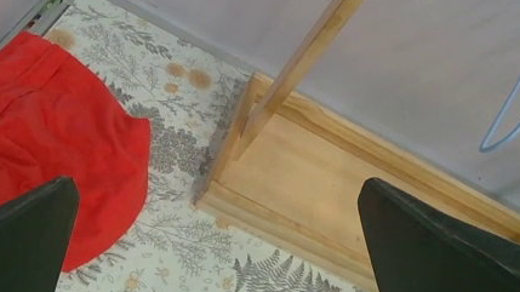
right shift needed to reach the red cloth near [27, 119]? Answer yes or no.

No.

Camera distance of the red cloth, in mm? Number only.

536

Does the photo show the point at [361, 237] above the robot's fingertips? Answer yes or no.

No.

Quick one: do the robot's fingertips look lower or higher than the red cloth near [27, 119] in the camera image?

Lower.

